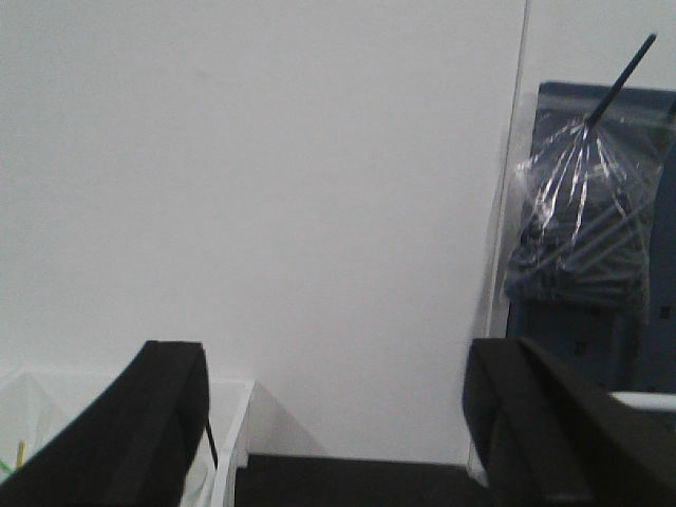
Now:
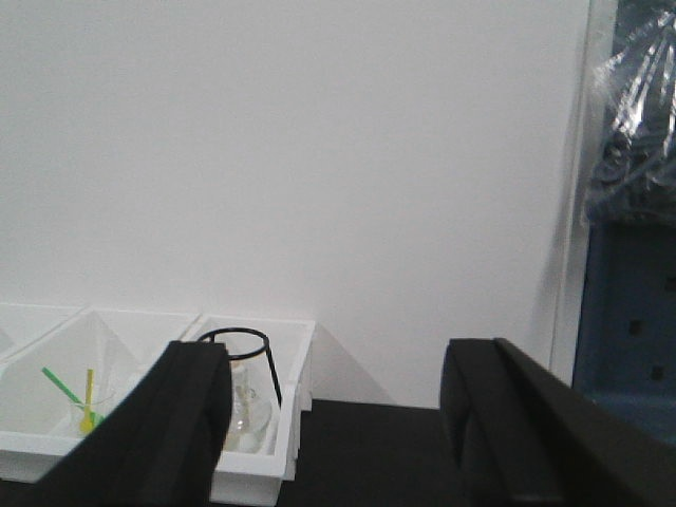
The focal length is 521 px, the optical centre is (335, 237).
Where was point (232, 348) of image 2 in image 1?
hidden
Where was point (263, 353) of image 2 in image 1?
hidden
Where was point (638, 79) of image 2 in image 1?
[551, 179]
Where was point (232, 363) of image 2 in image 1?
hidden
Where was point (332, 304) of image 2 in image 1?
[272, 363]
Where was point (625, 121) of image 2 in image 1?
[539, 215]
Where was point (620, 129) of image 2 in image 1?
[535, 221]
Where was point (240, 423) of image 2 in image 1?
hidden
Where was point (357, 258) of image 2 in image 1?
[299, 319]
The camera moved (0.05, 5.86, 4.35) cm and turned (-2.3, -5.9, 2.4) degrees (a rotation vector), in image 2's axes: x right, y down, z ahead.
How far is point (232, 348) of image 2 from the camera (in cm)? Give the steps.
In image 1: hidden, so can't triangulate
Depth ≈ 62.6 cm
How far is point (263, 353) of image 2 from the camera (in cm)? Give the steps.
In image 1: hidden, so can't triangulate
Depth ≈ 60.0 cm
